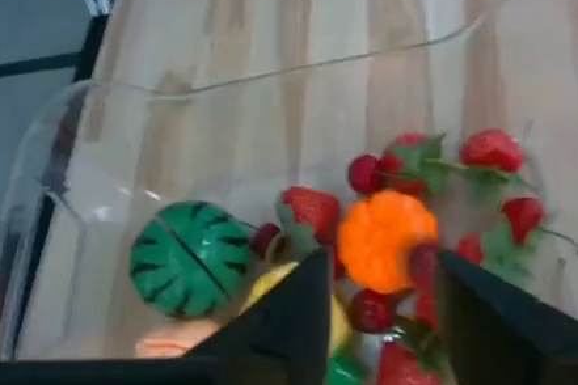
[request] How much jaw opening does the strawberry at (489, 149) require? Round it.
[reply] 3 cm
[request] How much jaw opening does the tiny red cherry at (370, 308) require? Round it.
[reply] 2 cm
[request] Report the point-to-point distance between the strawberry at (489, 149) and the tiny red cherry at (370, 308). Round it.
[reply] 10 cm
